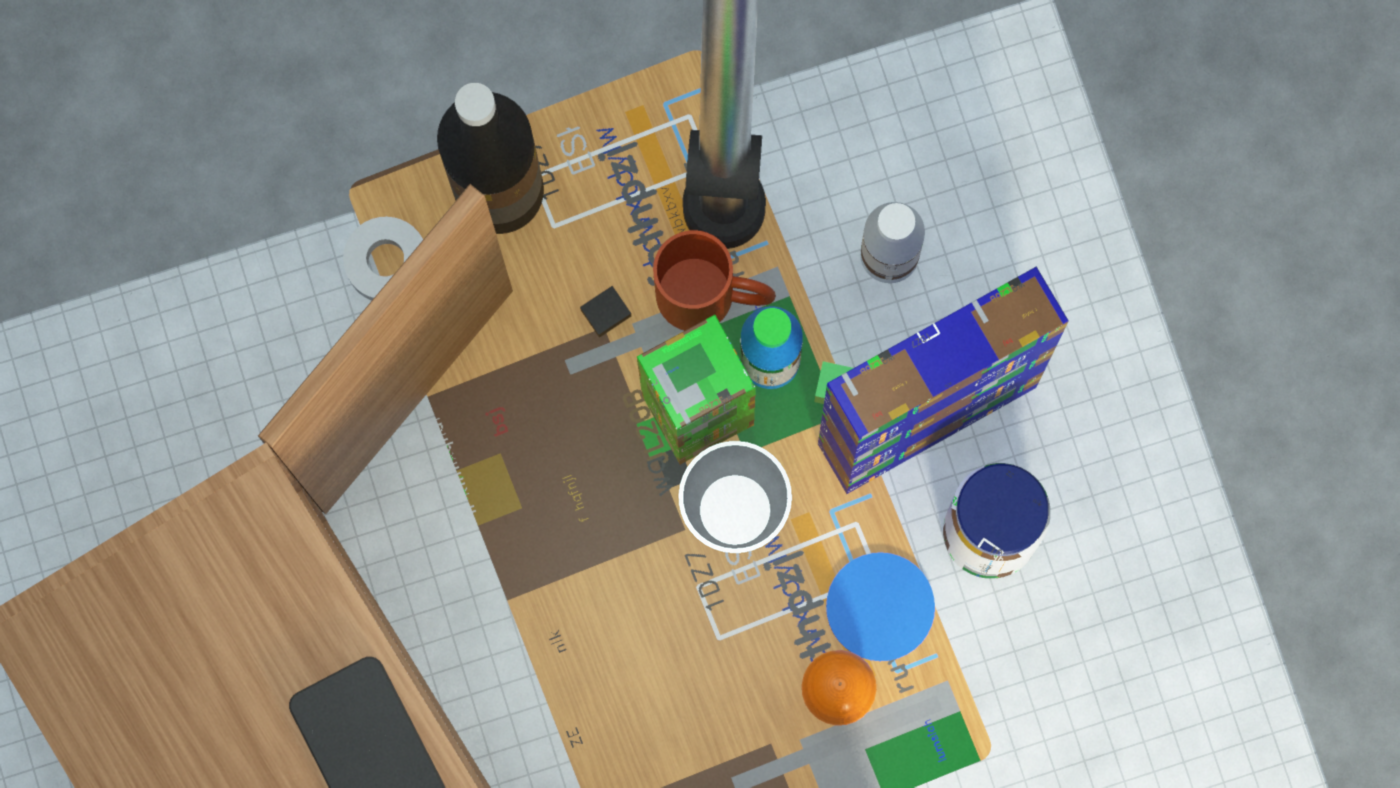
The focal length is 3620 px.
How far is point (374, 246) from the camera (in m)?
3.052
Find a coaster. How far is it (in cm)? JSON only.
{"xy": [880, 606], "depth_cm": 300.0}
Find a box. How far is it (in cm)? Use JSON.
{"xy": [940, 380], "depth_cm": 273.3}
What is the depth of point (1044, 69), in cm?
308.1
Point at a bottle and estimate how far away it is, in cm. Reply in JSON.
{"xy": [492, 155], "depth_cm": 284.8}
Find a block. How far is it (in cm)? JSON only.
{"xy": [605, 311], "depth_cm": 303.4}
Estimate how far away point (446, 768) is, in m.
2.621
